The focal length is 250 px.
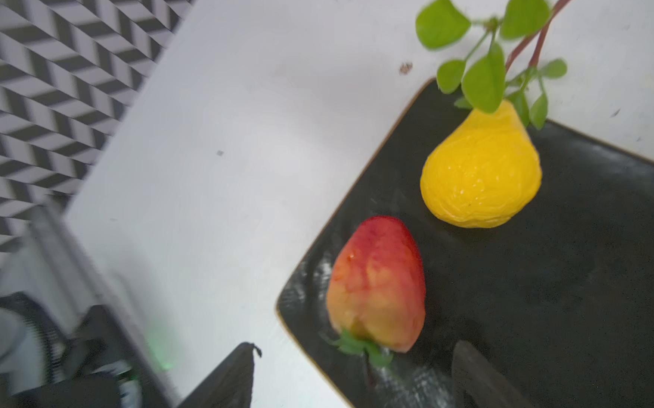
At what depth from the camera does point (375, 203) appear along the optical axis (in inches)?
7.11

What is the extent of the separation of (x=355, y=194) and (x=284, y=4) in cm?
22.6

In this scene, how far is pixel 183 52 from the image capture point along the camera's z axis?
0.34 metres

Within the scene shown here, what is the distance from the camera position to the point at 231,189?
0.807 feet

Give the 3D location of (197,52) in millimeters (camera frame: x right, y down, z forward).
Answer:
(-162, -179, 321)

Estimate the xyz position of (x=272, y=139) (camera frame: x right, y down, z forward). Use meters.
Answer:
(-0.051, -0.057, 0.241)

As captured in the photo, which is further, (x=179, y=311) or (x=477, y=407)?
(x=179, y=311)

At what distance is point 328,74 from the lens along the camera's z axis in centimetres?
23.2

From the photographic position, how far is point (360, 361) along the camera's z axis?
16.0 cm

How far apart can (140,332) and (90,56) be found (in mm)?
327

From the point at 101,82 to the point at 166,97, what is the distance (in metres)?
0.10

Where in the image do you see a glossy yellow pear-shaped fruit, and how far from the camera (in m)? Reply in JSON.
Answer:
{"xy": [480, 175], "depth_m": 0.121}

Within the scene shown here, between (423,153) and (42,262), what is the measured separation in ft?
1.56

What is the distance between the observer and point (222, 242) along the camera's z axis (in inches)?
9.26

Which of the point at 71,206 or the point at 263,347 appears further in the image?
the point at 71,206

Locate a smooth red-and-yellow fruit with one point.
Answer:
(378, 283)

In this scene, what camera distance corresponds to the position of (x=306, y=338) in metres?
0.18

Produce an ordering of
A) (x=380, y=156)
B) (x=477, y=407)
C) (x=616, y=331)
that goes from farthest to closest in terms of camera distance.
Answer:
(x=380, y=156) → (x=616, y=331) → (x=477, y=407)

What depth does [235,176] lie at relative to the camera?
248mm
